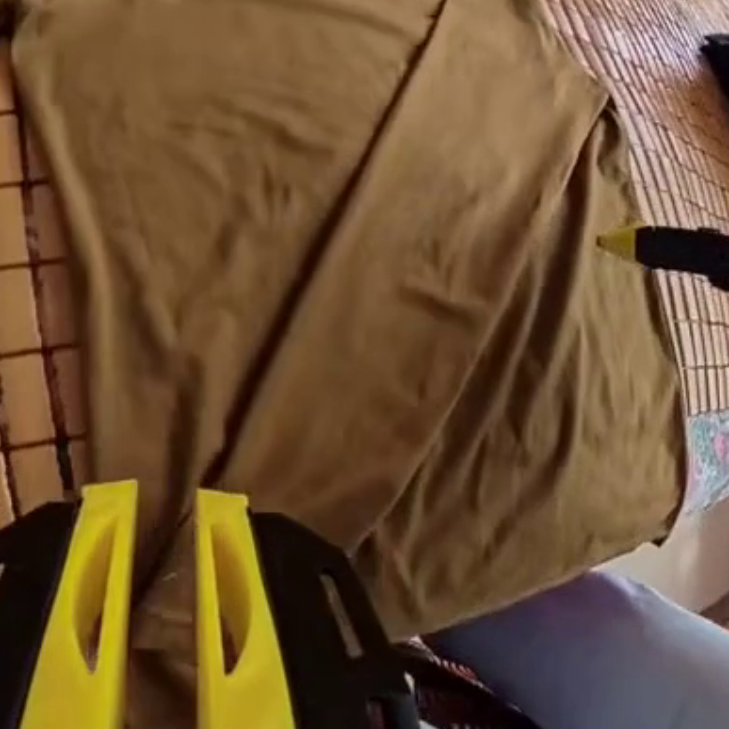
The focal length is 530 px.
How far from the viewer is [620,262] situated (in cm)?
42.4

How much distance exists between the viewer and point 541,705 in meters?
0.514

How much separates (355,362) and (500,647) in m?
0.483

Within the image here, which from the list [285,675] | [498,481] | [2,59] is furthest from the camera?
[498,481]

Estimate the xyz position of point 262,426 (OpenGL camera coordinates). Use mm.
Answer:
(-48, -29, -250)

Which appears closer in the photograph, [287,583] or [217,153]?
[287,583]

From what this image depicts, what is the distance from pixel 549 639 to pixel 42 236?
23.63 inches

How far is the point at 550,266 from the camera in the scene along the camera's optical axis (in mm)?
374

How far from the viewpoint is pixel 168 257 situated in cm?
24.0

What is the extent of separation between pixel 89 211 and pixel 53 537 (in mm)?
190

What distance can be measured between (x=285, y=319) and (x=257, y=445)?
2.54 inches

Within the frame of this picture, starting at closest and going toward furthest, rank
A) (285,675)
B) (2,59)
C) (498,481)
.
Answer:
(285,675) → (2,59) → (498,481)

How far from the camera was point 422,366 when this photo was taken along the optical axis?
0.986 feet

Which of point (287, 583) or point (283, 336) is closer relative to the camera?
point (287, 583)

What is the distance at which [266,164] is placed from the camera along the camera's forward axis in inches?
10.70

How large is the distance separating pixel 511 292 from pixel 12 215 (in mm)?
284

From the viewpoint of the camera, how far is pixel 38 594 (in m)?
0.069

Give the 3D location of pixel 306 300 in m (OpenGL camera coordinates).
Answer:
(-0.028, 0.032, -0.270)

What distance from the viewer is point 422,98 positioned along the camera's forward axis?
0.329 m

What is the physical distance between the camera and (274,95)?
0.280 metres

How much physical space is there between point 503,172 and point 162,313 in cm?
24.7

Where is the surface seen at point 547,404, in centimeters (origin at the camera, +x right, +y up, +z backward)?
(12.1, -2.1, -35.3)
